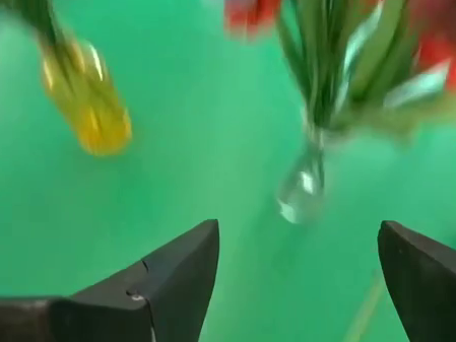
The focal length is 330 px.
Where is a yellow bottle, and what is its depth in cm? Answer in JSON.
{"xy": [78, 84], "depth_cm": 31.8}
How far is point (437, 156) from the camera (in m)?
0.452
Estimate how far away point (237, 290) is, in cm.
34.5
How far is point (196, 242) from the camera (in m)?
0.089
